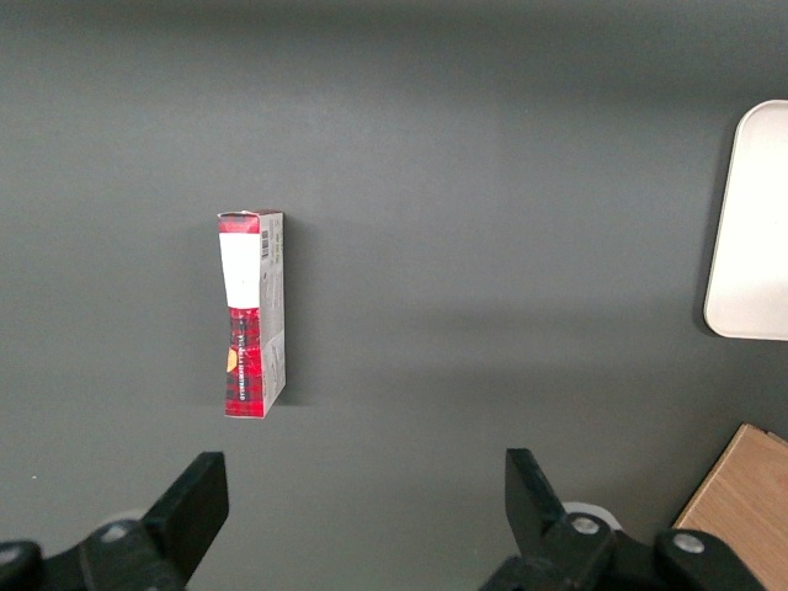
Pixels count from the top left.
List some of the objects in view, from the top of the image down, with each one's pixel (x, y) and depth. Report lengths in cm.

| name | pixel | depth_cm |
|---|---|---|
| red and white box | [251, 243] | 42.5 |
| white tray | [747, 292] | 53.5 |
| brown wooden box | [743, 501] | 52.6 |

